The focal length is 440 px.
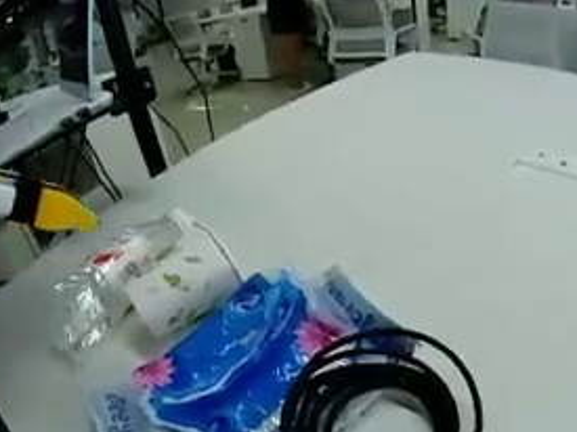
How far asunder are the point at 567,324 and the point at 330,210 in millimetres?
261

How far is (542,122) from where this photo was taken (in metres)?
0.604

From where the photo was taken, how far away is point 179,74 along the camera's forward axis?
453.8cm

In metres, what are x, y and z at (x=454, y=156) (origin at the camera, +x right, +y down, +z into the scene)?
(0.206, -0.082, 0.533)

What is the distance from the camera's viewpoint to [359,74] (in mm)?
970

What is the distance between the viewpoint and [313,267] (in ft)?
1.252

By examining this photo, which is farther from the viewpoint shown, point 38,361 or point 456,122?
point 456,122

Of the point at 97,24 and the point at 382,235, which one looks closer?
the point at 382,235

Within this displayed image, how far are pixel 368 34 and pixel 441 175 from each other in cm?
257.3

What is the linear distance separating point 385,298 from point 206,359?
143 millimetres

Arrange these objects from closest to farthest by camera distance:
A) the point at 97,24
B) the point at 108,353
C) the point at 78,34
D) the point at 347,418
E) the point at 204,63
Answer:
the point at 347,418 → the point at 108,353 → the point at 78,34 → the point at 97,24 → the point at 204,63

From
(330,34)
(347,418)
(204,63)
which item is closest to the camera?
(347,418)

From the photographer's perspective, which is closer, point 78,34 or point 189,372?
point 189,372

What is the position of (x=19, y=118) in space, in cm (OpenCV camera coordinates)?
(-48.1, -19.7, 68.1)

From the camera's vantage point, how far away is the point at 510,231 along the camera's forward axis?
1.238 feet

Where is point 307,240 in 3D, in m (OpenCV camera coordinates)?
(0.018, 0.023, 0.421)

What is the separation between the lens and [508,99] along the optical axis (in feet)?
2.337

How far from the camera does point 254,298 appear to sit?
0.325 metres

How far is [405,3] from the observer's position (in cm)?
334.7

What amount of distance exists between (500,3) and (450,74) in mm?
390

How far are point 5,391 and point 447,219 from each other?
17.70 inches

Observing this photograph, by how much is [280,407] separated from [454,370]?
0.379 feet

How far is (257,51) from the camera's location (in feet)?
13.622
